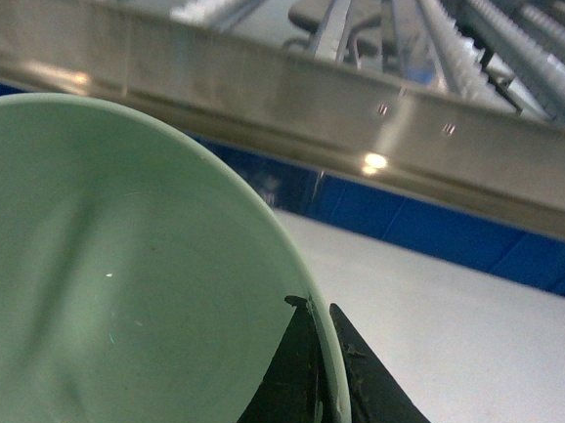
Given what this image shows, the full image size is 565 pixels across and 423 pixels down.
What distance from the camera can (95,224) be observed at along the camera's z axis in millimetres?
114

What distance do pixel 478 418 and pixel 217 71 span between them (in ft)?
1.203

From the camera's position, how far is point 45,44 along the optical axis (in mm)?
341

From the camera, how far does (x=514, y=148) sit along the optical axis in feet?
1.052

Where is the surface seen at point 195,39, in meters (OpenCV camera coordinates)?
(-0.067, -0.133, 0.308)

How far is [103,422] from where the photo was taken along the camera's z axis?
117mm

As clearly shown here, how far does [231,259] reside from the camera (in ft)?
0.349

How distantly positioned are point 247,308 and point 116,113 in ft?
0.195

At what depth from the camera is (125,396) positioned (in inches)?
4.64

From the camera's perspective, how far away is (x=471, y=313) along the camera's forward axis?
40.2cm

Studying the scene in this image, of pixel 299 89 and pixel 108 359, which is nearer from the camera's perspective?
pixel 108 359

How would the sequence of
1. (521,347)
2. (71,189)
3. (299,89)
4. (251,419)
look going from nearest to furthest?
(251,419) → (71,189) → (299,89) → (521,347)

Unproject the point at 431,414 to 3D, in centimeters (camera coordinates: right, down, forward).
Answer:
(12.7, 17.3, 32.5)

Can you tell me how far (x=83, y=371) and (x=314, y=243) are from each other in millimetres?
323

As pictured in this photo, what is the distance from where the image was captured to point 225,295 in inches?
4.36

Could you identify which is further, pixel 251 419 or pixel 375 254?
pixel 375 254

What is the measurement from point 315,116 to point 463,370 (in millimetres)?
269

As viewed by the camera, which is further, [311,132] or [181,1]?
[181,1]

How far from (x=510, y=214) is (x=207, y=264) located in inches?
13.23

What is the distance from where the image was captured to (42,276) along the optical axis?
116 mm

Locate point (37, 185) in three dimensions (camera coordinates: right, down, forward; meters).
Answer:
(-0.065, -0.007, 0.104)

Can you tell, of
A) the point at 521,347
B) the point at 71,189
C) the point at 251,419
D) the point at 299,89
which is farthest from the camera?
the point at 521,347

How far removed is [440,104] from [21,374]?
31.2cm
